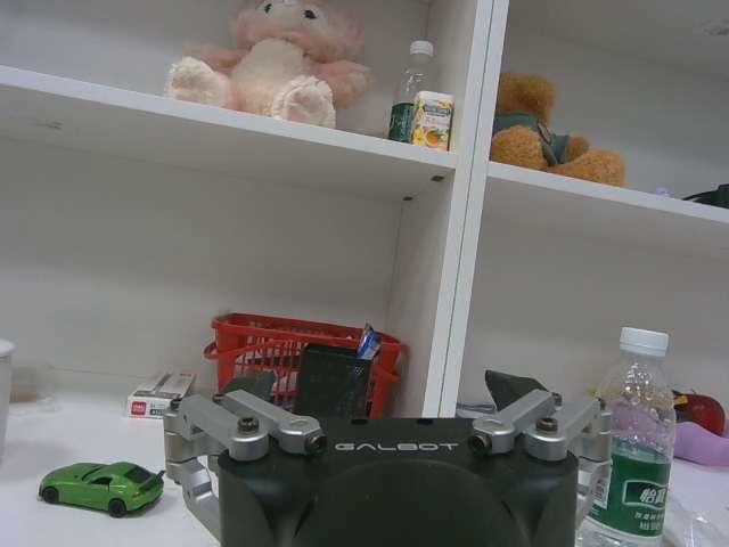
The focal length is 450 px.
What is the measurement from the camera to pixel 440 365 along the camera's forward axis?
50.2 centimetres

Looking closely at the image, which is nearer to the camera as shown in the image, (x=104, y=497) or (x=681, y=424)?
(x=104, y=497)

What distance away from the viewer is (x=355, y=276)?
73.3 cm

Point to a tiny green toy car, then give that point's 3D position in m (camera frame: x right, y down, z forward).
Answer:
[104, 487], at (-0.178, 0.146, 0.307)

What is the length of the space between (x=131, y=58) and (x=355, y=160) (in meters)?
0.424

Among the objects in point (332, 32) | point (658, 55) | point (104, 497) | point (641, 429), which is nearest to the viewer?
point (104, 497)

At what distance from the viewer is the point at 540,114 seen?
0.676 m

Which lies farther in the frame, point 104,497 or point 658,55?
point 658,55

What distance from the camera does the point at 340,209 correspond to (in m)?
0.728

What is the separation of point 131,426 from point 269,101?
411 millimetres

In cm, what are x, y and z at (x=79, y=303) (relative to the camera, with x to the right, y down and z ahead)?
(-42.1, 4.0, 66.4)

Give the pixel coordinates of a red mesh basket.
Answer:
[295, 353]

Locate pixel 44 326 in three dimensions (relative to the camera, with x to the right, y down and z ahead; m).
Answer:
(-0.467, 0.074, 0.656)

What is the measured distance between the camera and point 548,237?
0.788 metres

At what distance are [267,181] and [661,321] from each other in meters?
0.756

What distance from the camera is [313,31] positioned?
609 millimetres

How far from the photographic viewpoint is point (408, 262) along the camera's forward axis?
0.652 meters

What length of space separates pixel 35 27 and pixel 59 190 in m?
0.242

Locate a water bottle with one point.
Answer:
(639, 457)

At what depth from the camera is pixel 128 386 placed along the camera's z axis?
61.6 centimetres
